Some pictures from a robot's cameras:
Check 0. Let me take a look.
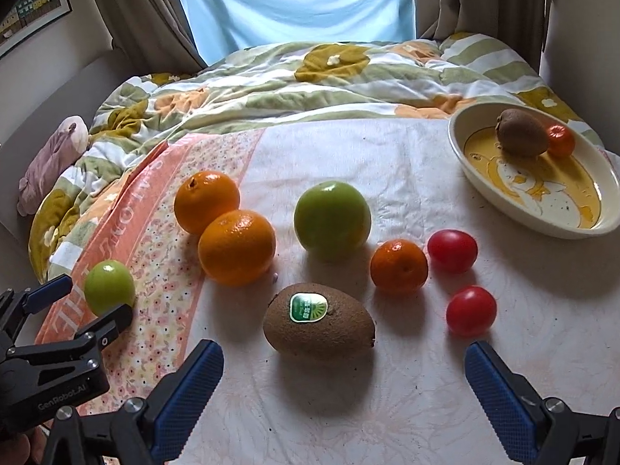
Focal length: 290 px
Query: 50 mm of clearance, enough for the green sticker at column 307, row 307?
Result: yes
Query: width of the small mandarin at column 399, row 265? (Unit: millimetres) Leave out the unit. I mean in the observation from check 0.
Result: 37
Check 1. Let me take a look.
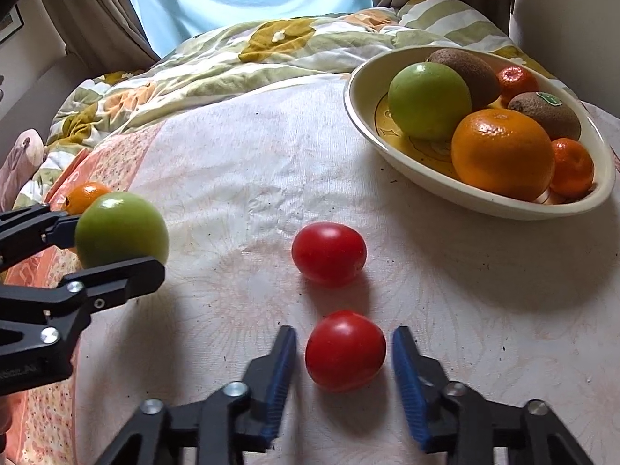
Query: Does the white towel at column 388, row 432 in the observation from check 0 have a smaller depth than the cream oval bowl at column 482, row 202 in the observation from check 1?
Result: no
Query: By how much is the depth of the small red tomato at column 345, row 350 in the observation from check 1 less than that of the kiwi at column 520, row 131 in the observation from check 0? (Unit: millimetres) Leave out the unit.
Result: 120
